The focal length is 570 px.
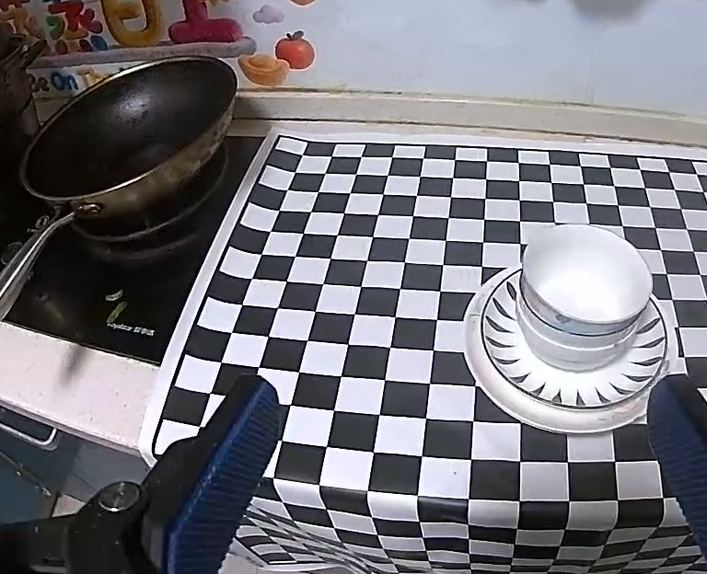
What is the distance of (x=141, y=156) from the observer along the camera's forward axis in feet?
2.465

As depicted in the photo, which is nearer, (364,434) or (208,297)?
(364,434)

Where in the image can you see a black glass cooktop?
[70, 273]

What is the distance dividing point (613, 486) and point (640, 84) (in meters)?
0.539

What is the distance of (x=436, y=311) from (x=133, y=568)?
1.692 feet

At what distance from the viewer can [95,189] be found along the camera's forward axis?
0.709m

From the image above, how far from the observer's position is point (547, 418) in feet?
1.404

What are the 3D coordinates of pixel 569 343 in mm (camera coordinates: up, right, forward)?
(-47, 169, 422)

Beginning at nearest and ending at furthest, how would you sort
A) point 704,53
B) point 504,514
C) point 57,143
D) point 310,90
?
point 504,514
point 704,53
point 57,143
point 310,90

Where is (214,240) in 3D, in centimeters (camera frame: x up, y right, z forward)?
(5.3, -17.0, 66.9)

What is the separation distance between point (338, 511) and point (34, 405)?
0.363 meters

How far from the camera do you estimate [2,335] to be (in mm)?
627

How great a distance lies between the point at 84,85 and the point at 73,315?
51.3 cm

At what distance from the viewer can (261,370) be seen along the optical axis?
560 mm

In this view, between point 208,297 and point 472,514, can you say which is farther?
point 208,297

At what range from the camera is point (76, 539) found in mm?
77

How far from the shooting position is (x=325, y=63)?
0.772m

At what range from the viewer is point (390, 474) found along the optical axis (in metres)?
0.470
